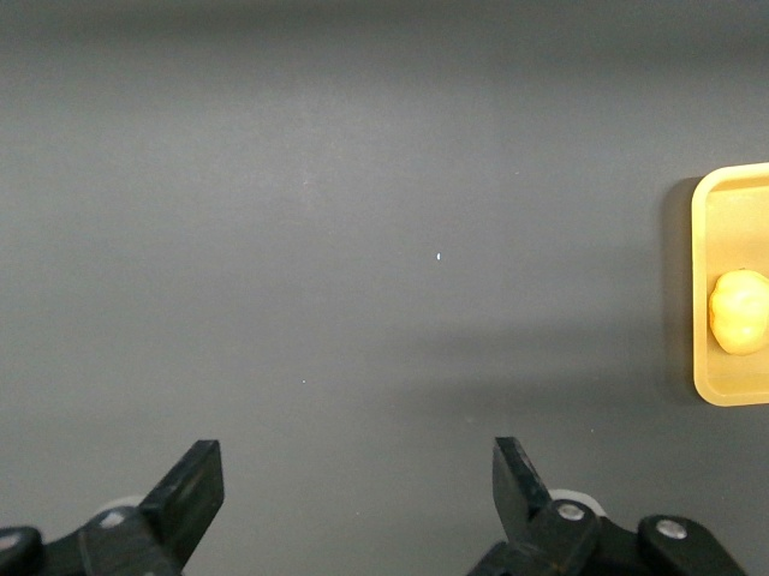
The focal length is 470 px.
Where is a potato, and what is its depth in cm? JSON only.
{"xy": [740, 309], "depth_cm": 48.6}
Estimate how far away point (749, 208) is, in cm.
51.3
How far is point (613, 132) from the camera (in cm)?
51.0
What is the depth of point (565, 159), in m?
0.516
